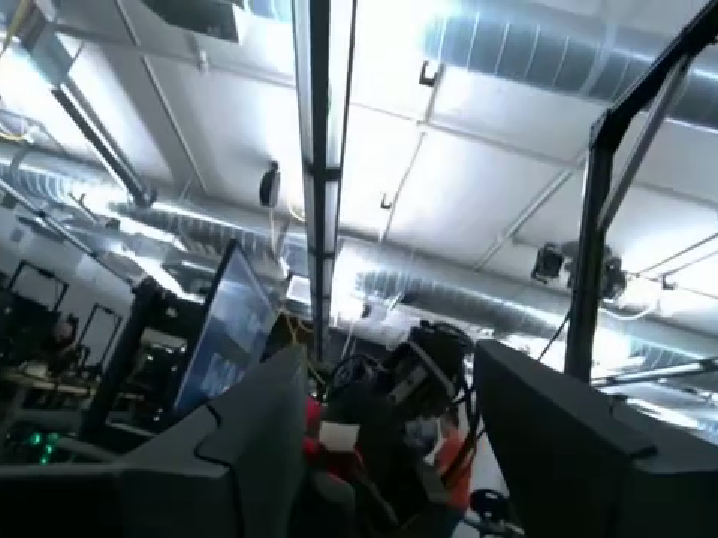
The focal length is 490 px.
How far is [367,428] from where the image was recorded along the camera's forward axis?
0.363 m

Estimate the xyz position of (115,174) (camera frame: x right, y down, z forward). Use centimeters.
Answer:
(-214.6, -83.8, 419.1)

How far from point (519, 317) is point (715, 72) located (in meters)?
3.033

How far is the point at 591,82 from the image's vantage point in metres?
2.020

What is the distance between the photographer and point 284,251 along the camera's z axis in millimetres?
4787

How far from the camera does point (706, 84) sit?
1.890 meters

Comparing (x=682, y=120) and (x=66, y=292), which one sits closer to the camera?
(x=682, y=120)

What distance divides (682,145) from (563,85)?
1.245 meters

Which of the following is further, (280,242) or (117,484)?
(280,242)

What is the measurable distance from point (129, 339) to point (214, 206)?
3.546 metres

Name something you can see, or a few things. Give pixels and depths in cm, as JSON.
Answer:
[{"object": "ceiling", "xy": [425, 195], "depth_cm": 379.7}]

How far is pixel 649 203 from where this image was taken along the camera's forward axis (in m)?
3.278

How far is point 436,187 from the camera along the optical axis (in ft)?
12.099

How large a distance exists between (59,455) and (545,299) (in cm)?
422.9

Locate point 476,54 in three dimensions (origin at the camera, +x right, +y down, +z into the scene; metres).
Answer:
(0.489, -0.896, 2.041)

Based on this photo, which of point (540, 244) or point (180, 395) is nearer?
point (180, 395)

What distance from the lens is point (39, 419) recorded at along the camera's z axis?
4.284m

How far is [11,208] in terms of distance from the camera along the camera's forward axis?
16.385 ft
